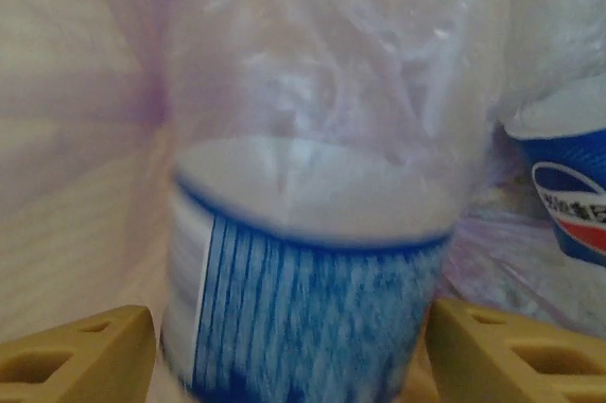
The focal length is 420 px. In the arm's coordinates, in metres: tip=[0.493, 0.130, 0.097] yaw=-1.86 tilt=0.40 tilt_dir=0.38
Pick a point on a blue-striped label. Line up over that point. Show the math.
Blue-striped label: pixel (309, 288)
Where the gripper would land: (286, 319)
Error right in the picture ≈ 0.009 m
Error up in the picture ≈ 0.017 m
Picture right, in the arm's axes = (cos(yaw), sin(yaw)) = (cos(-1.86), sin(-1.86)) = (-0.285, -0.958)
Picture up, in the arm's axes = (-sin(yaw), cos(yaw)) = (0.958, -0.285)
Move = error right × picture right + error up × picture up = 0.009 × (-0.285, -0.958) + 0.017 × (0.958, -0.285) = (0.014, -0.013) m
Target = tip + move = (0.493, 0.130) + (0.014, -0.013) = (0.507, 0.117) m
Distance to move = √(0.014² + (-0.013)²) = 0.019 m
Lined up already (within 0.02 m)? 0.019 < 0.02, so yes
